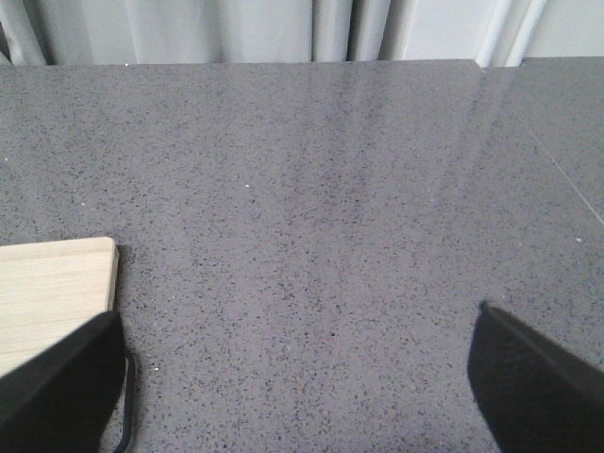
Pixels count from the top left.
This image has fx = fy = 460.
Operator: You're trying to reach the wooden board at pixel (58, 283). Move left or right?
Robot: left
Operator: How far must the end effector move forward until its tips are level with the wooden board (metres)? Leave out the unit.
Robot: 0.218
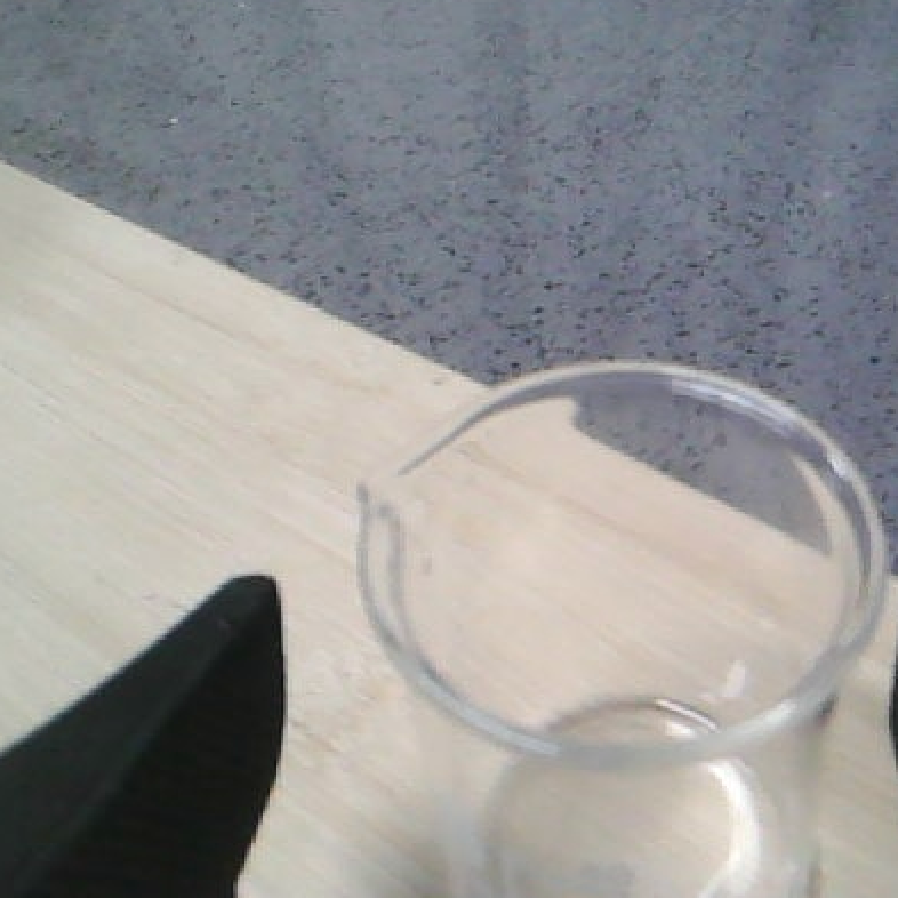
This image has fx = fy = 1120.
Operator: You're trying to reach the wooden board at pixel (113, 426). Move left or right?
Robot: left
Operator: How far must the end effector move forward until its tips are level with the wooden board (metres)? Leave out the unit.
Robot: 0.093
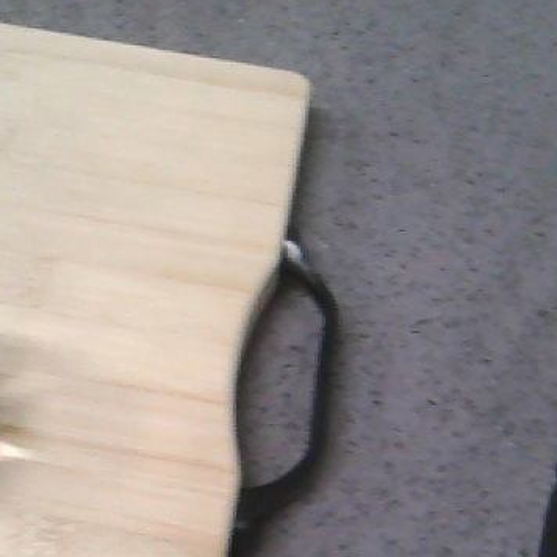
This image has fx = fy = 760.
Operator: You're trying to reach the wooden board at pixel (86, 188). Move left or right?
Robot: left
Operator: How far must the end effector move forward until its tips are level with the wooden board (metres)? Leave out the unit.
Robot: 0.156
